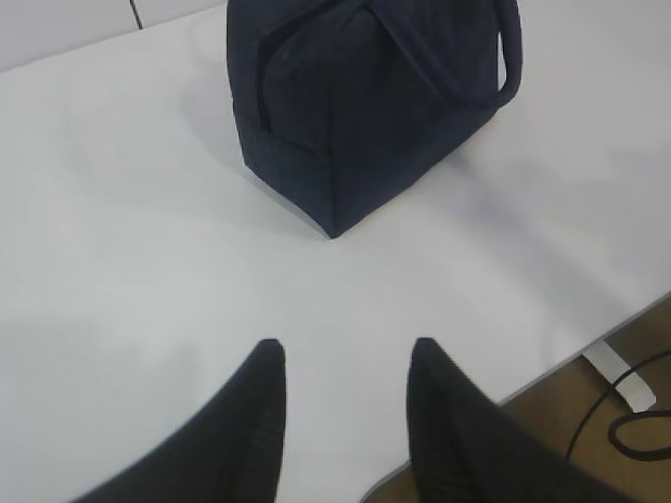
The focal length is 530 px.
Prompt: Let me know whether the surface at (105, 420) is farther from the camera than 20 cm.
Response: yes

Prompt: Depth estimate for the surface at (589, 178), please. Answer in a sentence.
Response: From the viewpoint of this photo, the surface at (589, 178) is 46.9 cm away.

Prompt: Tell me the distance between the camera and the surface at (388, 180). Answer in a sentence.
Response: In camera coordinates, the surface at (388, 180) has a depth of 41.9 cm.

